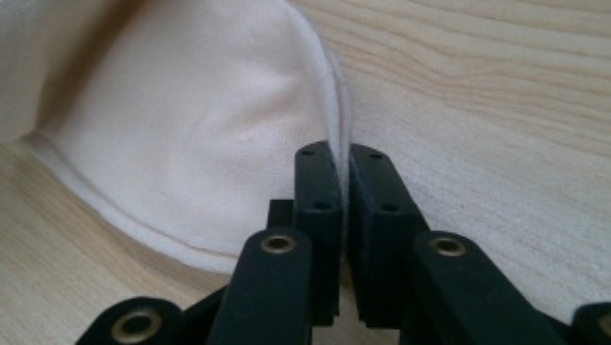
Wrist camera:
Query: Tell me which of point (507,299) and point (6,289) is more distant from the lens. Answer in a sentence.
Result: Point (6,289) is the more distant one.
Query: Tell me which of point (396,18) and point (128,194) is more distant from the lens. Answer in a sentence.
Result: Point (396,18) is the more distant one.
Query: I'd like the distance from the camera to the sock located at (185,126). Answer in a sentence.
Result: It's 12.5 cm away.
